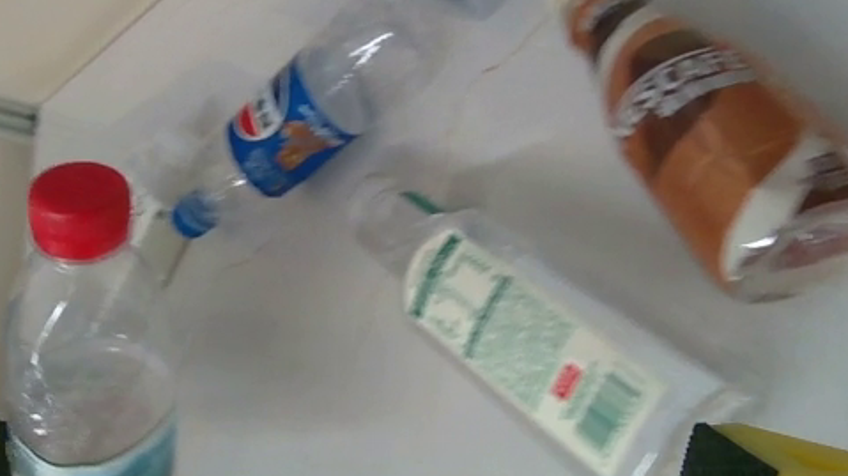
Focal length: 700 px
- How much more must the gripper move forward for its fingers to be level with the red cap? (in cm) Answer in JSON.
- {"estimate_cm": 11.6}
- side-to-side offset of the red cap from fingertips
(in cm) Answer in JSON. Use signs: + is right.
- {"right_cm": -7.9}
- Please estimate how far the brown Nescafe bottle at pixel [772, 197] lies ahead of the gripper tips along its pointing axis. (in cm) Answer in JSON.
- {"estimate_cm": 11.6}
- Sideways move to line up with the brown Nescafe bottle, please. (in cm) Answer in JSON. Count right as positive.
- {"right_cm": 12.8}
